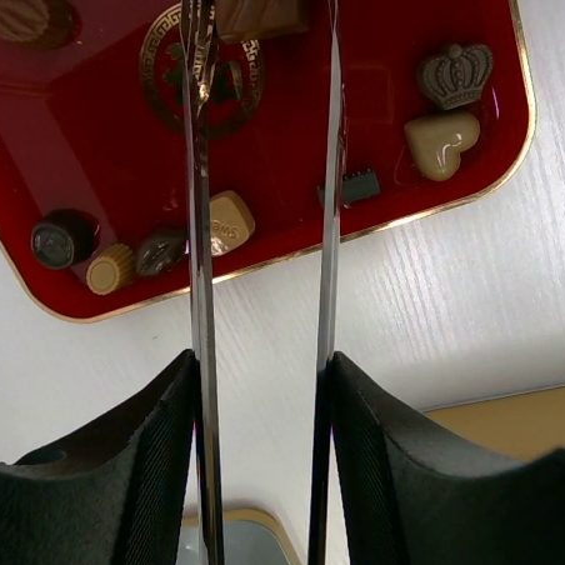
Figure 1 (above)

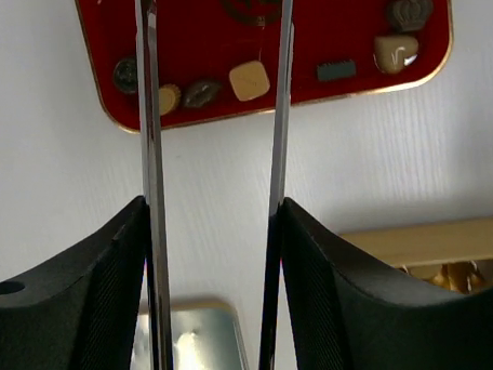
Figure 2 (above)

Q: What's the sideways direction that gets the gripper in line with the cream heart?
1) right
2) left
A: 1) right
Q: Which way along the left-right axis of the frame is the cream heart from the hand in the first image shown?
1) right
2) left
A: 1) right
